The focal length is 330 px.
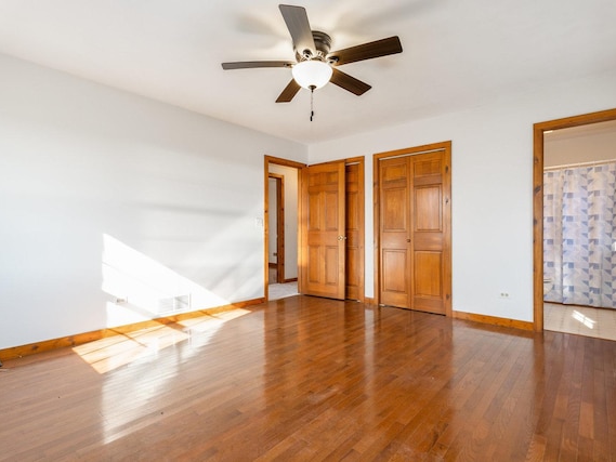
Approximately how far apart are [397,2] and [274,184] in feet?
17.9

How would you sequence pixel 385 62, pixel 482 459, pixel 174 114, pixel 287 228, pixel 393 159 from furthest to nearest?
1. pixel 287 228
2. pixel 393 159
3. pixel 174 114
4. pixel 385 62
5. pixel 482 459

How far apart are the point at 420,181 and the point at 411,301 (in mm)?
1711

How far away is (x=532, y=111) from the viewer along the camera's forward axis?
12.1ft

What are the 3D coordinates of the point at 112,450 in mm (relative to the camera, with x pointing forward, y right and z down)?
(1658, -989, 1110)

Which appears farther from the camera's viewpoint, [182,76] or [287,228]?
[287,228]

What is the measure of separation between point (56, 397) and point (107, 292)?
141cm

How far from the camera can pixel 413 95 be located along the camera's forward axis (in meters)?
3.75

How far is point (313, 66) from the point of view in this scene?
2.45 m

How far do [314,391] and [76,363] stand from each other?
6.90ft

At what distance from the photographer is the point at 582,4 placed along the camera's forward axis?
2.25 meters

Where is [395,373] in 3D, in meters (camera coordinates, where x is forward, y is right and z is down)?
(2.55, 0.68, 1.11)

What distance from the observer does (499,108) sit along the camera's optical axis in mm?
3930

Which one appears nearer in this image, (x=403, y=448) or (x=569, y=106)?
(x=403, y=448)

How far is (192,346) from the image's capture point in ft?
10.5

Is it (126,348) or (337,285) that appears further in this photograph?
(337,285)

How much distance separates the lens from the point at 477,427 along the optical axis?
1836mm

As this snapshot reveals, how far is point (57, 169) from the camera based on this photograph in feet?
10.4

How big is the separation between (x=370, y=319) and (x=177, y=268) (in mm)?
2517

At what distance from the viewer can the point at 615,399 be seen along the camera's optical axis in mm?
2148

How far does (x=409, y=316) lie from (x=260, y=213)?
2.65 m

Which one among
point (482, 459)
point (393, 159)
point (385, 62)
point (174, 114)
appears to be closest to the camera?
point (482, 459)

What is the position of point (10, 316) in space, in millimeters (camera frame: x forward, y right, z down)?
(2913, -2637, 758)
